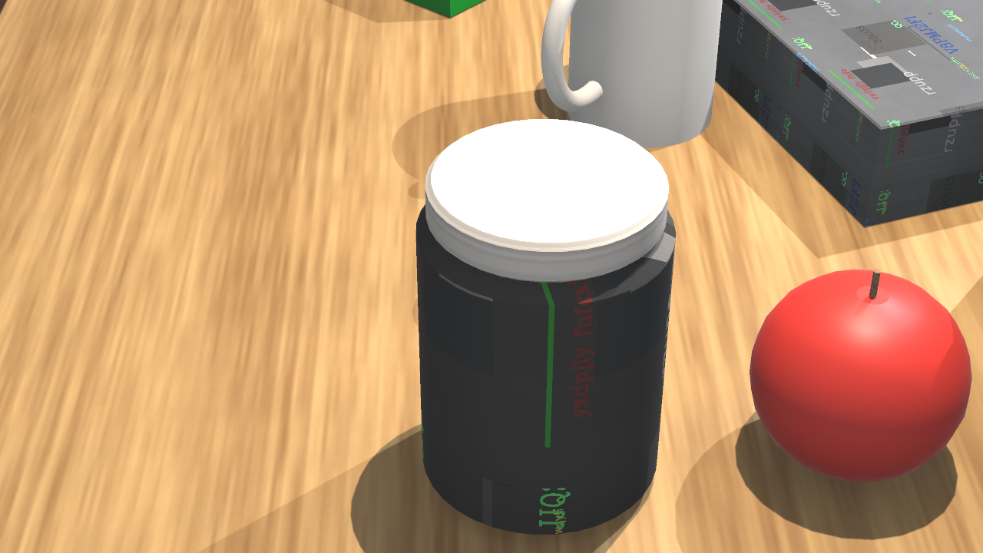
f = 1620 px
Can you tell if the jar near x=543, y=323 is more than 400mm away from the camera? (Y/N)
Y
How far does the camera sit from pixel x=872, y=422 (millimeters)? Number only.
548
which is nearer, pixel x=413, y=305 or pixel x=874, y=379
pixel x=874, y=379
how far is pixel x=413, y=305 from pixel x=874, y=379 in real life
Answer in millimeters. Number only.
211
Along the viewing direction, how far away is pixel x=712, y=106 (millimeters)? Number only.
800
